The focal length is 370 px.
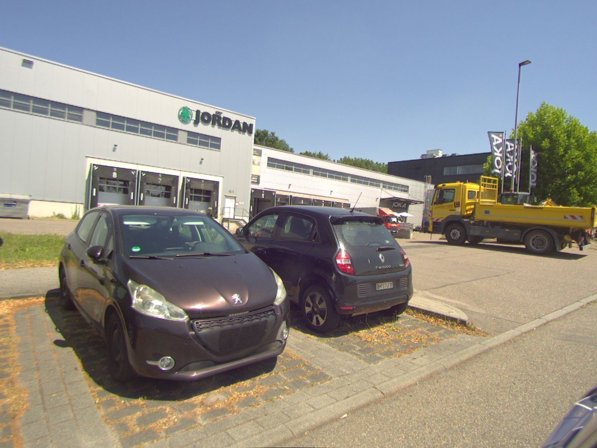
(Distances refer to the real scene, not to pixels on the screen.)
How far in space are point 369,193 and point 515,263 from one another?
46422 mm

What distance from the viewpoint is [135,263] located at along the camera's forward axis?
3297 mm

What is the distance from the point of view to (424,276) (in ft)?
28.4

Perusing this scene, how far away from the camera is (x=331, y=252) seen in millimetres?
4568

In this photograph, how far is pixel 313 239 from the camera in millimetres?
4905

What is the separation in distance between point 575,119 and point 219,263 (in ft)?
122

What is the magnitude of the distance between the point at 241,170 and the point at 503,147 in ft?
75.2

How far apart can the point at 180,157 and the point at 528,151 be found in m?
30.6

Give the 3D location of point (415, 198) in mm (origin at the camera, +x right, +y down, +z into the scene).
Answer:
(18768, -3957, 60217)

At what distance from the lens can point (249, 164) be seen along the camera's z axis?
124 feet

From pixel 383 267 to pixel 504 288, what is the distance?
435cm

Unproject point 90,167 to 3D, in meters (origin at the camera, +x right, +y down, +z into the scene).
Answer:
(-15.95, -4.14, 27.97)

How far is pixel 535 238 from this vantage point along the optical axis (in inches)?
580

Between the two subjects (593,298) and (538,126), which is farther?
(538,126)

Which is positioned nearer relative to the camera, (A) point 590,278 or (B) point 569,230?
(A) point 590,278

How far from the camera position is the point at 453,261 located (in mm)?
11447

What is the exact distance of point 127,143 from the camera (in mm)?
30247

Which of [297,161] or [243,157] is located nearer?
[243,157]

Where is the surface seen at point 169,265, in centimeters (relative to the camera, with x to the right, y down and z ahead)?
(-120, 37, 340)

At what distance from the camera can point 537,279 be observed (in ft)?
29.5

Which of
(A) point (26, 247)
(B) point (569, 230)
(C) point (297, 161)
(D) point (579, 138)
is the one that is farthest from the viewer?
(C) point (297, 161)

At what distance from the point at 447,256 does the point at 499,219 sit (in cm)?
500

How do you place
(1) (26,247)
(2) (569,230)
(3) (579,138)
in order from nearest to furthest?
(1) (26,247) < (2) (569,230) < (3) (579,138)
